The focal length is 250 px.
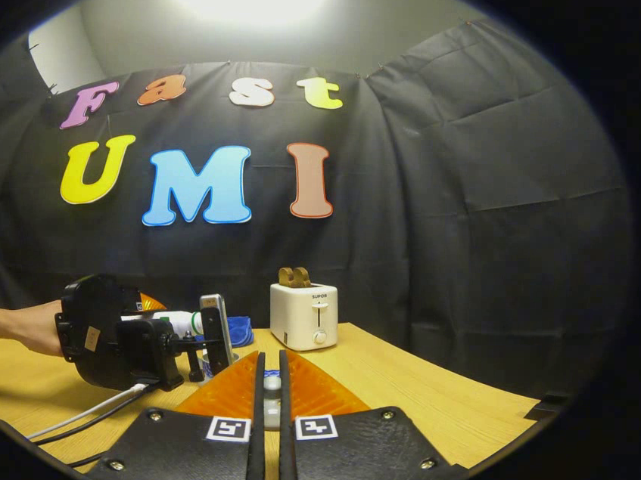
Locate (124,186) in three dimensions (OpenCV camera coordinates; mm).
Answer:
(-665, -229, 612)

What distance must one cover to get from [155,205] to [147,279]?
0.282 m

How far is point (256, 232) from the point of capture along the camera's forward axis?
0.738 m

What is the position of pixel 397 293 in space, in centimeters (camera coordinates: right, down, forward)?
(24.5, 18.2, 70.4)

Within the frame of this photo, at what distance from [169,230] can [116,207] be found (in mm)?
240

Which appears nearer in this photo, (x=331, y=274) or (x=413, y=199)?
(x=413, y=199)

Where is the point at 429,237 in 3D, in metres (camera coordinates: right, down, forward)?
(0.328, -0.010, 0.666)

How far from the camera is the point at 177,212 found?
66.4 centimetres

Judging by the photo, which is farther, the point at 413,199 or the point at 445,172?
the point at 413,199

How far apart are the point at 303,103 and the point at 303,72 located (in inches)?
12.90

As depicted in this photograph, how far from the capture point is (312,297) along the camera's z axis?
50.6cm

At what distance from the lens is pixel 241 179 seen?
0.750m

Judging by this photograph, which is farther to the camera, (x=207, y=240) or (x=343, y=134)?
(x=343, y=134)

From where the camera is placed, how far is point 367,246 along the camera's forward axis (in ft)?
2.640

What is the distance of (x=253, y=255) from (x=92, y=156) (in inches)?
31.95

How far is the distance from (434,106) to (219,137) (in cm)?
81.6

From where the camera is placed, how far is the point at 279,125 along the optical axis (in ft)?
2.777

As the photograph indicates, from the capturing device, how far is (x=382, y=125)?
0.871 m

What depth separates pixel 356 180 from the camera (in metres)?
0.860

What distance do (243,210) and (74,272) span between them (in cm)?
67.6

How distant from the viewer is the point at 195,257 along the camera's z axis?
66.6cm
